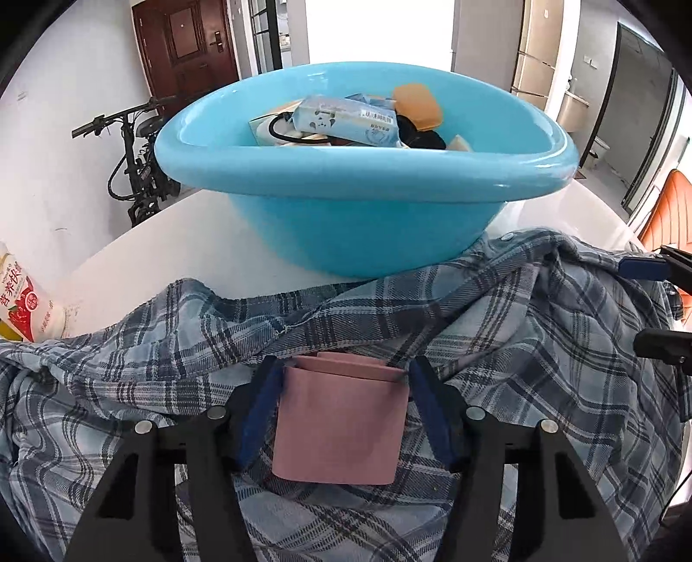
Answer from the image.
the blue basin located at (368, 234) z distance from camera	13 cm.
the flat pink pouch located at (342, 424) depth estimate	11 cm.
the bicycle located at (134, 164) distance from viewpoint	75 cm.
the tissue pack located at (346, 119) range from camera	16 cm.
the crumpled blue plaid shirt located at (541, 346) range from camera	13 cm.
